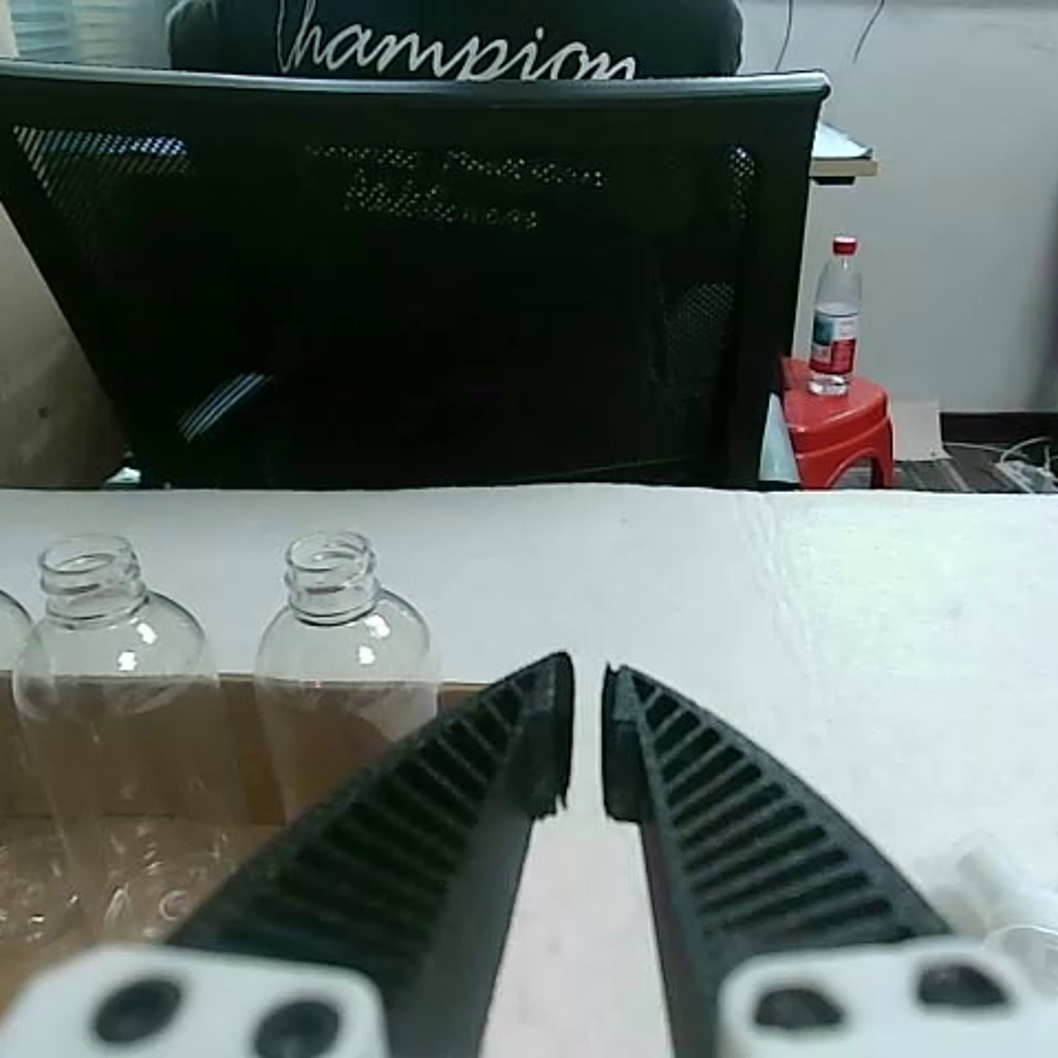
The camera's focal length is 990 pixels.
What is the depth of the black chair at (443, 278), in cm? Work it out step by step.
Actual size ≈ 45.4 cm
Edge pixels: (39, 268), (795, 288)
Size in the image = √((795 - 39)² + (288 - 268)²) = 756 px
Depth = focal length · actual size / size in the image = 990 · 45.4 / 756 = 59.5 cm
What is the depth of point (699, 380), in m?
0.65
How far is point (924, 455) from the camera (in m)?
2.25
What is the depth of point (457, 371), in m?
0.63
